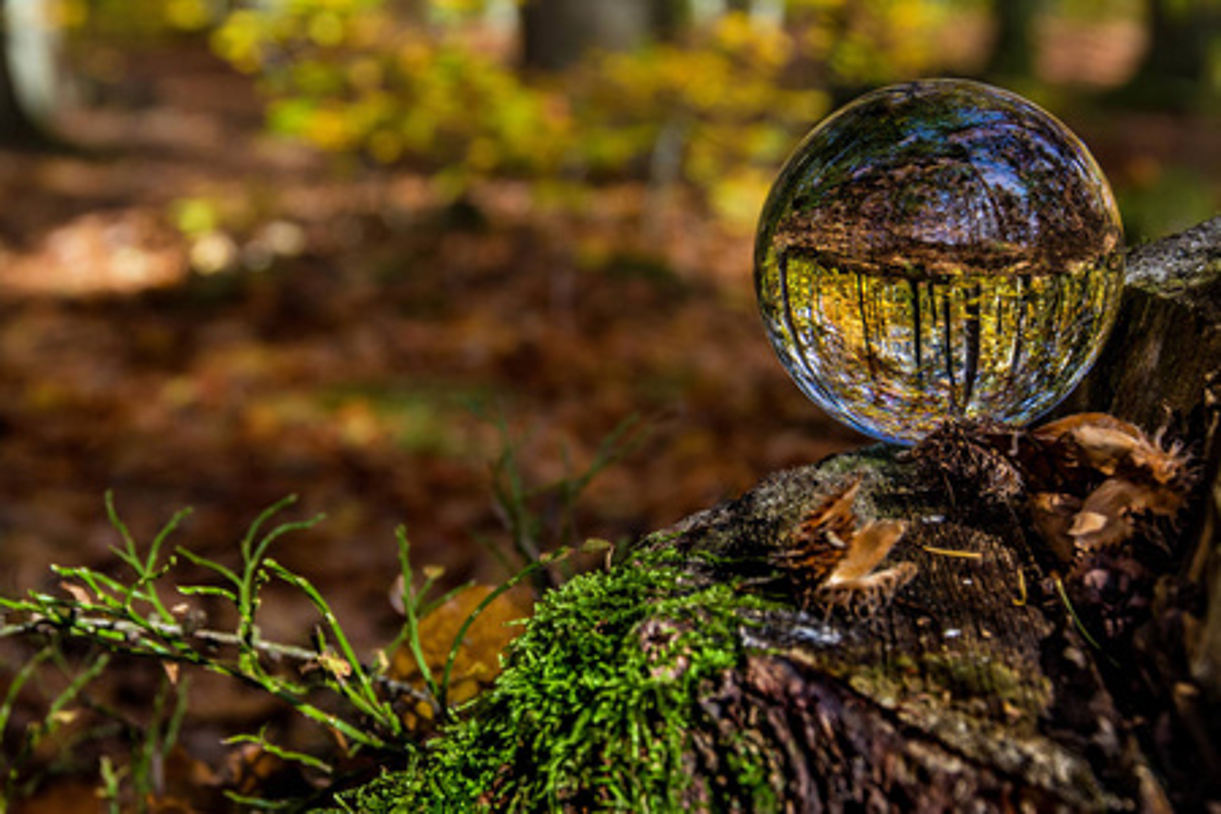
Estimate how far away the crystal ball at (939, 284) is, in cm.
35.1
